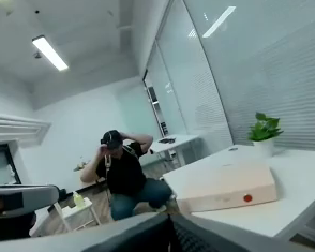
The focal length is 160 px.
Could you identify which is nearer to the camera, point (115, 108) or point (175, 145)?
point (175, 145)

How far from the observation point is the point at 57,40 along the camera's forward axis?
3.018 metres

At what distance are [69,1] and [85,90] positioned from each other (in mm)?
2381

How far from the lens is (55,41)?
9.876ft

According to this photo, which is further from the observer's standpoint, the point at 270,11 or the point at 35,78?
the point at 35,78

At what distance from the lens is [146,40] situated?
2866mm

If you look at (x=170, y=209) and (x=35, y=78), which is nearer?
(x=170, y=209)

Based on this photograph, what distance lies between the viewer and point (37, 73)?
12.247 feet

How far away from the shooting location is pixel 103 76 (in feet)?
14.268

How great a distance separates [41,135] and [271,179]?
5010 millimetres

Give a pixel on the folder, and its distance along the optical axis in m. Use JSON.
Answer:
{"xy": [220, 185], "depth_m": 0.494}

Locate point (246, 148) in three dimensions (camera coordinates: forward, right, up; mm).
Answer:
(947, 577, -143)

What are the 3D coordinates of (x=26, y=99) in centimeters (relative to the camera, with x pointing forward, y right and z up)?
(372.8, -352.8, 74.5)

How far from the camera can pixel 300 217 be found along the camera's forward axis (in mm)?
283

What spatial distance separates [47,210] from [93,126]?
237.0 cm

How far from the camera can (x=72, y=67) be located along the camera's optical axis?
4.224 metres

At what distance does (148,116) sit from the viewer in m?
4.449

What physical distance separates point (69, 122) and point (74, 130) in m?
0.255
